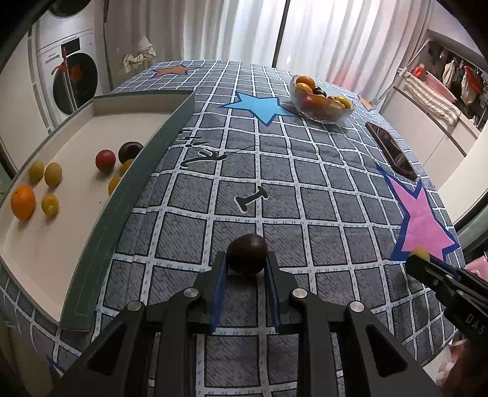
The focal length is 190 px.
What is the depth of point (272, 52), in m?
1.12
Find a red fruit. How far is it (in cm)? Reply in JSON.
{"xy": [105, 157], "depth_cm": 14.0}
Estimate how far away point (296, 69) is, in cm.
122.4
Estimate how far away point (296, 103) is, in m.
0.28
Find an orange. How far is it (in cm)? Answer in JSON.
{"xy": [304, 79], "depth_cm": 27.1}
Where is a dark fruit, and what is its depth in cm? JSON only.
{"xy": [246, 256], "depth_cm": 10.7}
